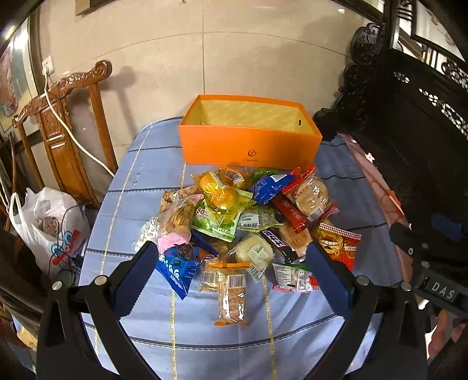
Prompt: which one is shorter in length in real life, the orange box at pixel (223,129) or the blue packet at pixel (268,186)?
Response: blue packet

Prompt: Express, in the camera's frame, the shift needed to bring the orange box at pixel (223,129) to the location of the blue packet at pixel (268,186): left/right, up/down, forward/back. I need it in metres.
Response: 0.087 to the right, 0.126 down, 0.054 back

